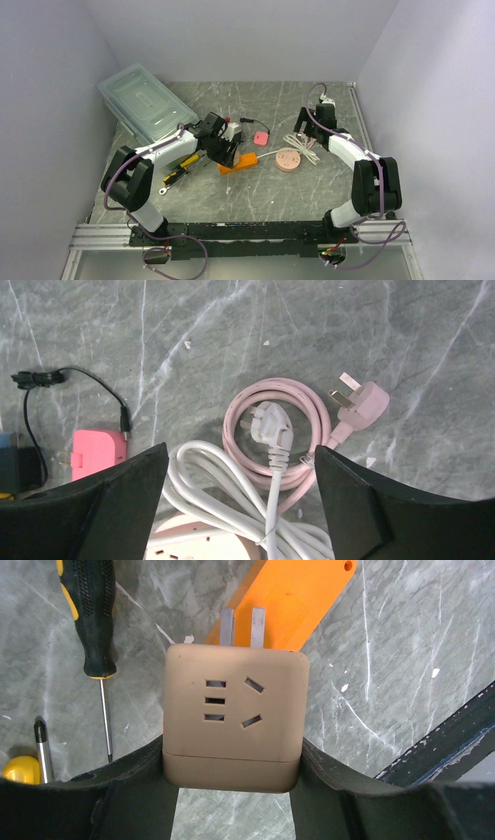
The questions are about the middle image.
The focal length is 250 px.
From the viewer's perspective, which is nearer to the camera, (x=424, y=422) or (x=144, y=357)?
(x=424, y=422)

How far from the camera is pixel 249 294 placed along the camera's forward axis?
22.7 centimetres

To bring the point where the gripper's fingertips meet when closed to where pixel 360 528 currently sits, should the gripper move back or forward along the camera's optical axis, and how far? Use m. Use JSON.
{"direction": "back", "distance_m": 0.062}

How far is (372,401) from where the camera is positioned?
0.17 m

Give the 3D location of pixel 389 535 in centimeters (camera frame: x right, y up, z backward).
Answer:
(3.8, -3.3, -7.0)

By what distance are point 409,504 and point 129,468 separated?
0.319 feet

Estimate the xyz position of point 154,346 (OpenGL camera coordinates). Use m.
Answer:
(-0.097, 0.072, -0.251)

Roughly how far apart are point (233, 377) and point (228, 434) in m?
0.05

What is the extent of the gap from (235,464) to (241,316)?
0.13 metres

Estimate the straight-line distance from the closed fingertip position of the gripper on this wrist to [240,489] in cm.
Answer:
7.0

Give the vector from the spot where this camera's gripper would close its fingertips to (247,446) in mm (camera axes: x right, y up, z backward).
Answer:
(1, -6, -83)

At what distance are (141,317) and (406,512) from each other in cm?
27.3

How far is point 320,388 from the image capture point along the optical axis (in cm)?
21.6

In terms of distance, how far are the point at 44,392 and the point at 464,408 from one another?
41.2 cm

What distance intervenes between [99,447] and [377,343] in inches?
10.73

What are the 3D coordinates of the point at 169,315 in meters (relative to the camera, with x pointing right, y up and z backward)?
(-0.081, 0.101, -0.246)

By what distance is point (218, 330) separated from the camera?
0.23 meters

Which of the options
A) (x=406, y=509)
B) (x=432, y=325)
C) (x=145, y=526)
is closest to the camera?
(x=406, y=509)

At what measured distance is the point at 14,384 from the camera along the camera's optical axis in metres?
0.30

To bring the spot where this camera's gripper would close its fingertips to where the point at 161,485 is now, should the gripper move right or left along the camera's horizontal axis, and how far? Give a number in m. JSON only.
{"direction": "left", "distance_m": 0.044}

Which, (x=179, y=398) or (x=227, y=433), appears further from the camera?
(x=179, y=398)

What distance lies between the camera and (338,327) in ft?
0.69

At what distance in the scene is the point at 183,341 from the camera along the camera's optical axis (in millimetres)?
244

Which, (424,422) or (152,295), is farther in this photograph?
(152,295)

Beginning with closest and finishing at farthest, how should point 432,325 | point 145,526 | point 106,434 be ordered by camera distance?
point 145,526
point 432,325
point 106,434

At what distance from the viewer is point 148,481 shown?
0.12m

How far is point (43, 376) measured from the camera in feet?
0.88
